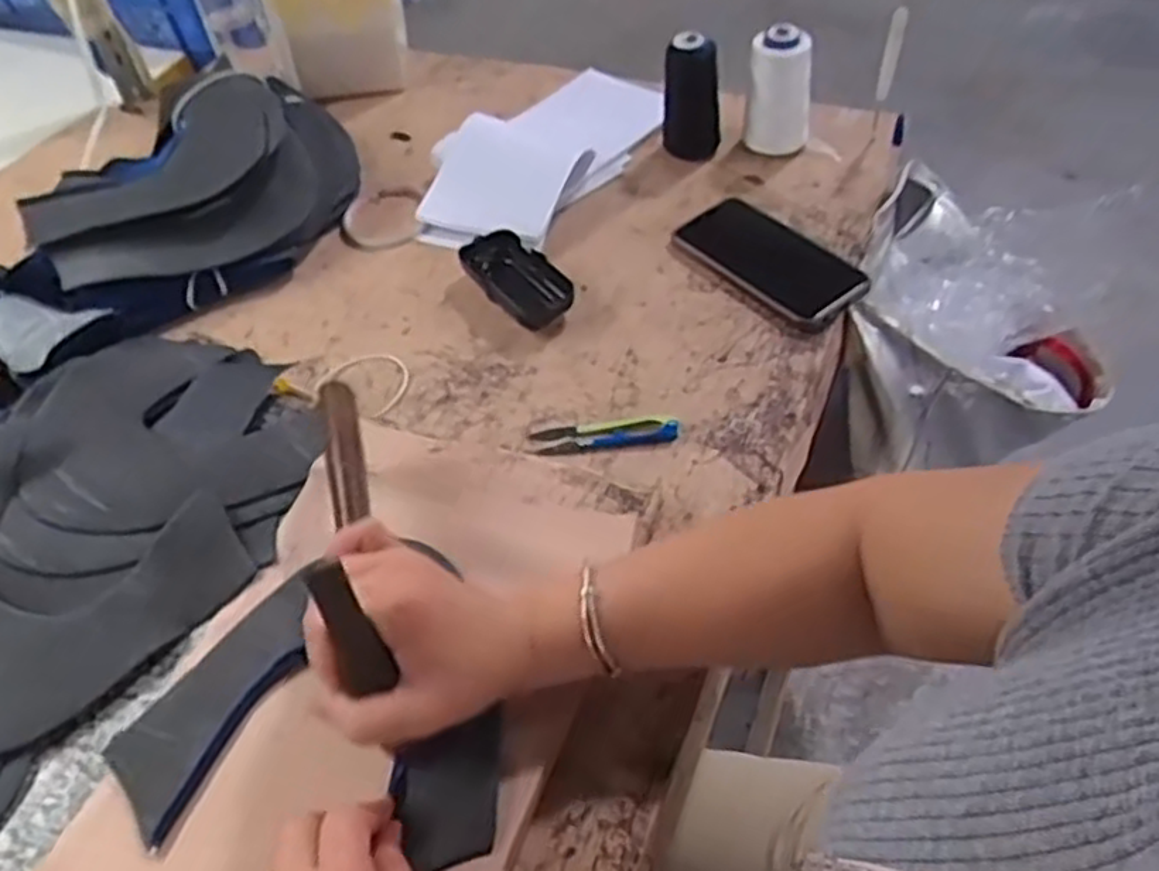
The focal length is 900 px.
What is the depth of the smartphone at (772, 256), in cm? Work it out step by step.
Edges: (698, 214), (844, 308)
Physical size parallel to the image plane ≈ 13.7 cm
Size in the image = √((844 − 698)² + (308 − 214)²) = 174 px
Depth = focal length × physical size / size in the image = 900 × 13.7 / 174 = 70.9 cm
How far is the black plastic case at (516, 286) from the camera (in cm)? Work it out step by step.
Edges: (475, 237), (560, 318)
Physical size parallel to the image plane ≈ 9.5 cm
Size in the image = √((560 − 475)² + (318 − 237)²) = 117 px
Depth = focal length × physical size / size in the image = 900 × 9.5 / 117 = 73.1 cm
